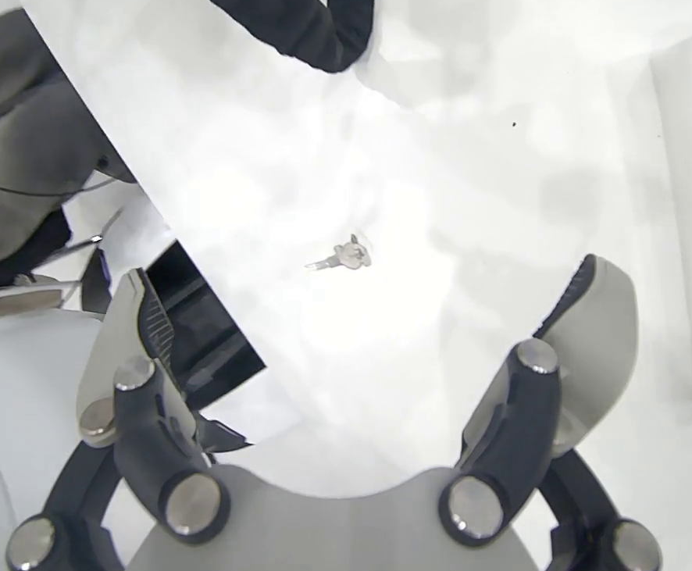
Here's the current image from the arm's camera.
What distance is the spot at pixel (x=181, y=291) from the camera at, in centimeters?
It's roughly 80.8cm from the lens.
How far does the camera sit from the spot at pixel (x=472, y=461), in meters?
Depth: 0.072m.
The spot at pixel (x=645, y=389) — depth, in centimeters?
About 28.3cm from the camera.
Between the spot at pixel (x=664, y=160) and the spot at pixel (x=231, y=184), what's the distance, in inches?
Approximately 13.4in.
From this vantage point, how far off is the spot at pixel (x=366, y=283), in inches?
Estimated at 13.0in.
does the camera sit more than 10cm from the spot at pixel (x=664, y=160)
Yes.
